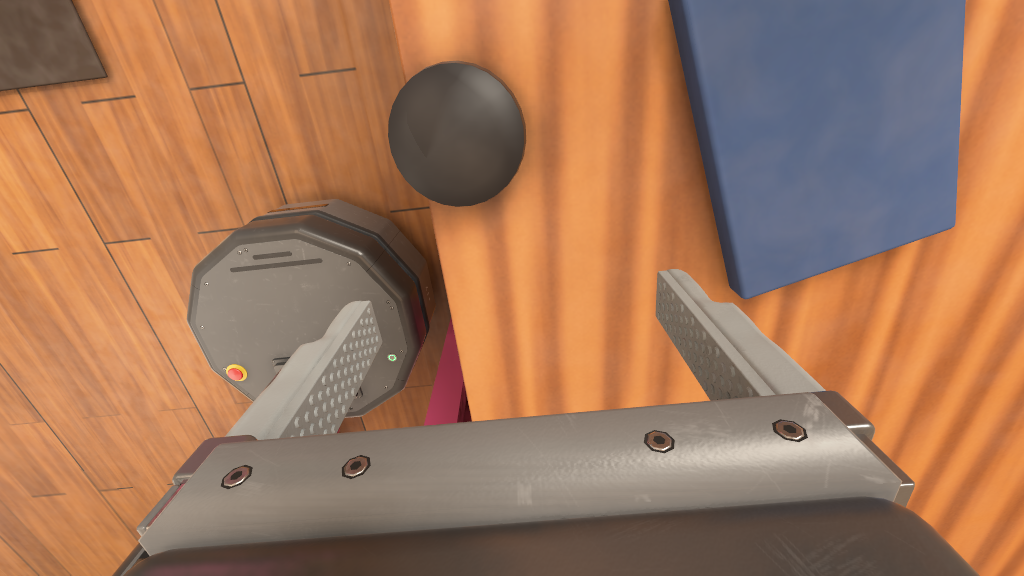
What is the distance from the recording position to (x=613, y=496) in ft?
0.195

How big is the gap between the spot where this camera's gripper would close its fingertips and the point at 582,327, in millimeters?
200

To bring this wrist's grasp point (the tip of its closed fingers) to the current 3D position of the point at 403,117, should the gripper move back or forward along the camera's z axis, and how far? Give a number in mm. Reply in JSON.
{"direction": "forward", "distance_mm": 87}

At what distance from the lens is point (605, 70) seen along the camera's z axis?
26.9 cm

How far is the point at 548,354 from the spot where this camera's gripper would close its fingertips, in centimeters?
20.9

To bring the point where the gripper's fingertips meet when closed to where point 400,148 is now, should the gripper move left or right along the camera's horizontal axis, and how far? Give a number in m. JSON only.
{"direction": "left", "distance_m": 0.071}

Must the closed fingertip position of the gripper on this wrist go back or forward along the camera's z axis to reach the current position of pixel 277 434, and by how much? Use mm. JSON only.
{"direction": "back", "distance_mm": 66}

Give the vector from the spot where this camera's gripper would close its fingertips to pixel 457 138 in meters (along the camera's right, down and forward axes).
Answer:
(-0.035, -0.100, 0.091)

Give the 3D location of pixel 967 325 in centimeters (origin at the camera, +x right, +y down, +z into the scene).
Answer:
(39.2, 3.2, 35.6)

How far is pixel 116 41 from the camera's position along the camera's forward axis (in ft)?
2.986

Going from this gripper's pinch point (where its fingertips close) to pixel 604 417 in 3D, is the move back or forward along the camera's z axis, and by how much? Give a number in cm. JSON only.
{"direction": "back", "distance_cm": 9.0}

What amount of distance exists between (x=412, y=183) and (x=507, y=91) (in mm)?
83

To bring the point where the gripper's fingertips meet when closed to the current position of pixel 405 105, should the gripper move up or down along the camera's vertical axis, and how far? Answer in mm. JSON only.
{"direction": "up", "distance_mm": 118}

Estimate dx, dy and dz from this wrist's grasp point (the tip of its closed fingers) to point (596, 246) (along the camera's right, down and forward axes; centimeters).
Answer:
(6.5, -4.0, 15.8)

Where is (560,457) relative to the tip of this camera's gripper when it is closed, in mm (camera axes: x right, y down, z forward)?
(7, 19, -97)

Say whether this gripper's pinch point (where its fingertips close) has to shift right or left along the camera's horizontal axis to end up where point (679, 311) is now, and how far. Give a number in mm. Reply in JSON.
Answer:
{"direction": "right", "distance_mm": 54}

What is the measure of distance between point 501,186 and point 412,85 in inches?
3.14

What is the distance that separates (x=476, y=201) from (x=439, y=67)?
82mm

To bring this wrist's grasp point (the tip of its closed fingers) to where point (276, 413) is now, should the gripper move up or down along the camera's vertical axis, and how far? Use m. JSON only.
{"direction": "down", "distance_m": 0.024}

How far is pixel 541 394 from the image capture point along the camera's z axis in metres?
0.384
